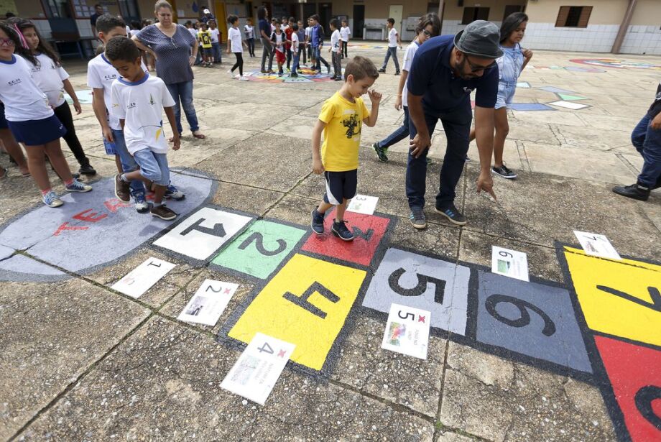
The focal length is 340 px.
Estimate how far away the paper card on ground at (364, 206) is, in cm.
359.8
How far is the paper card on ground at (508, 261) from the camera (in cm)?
276.6
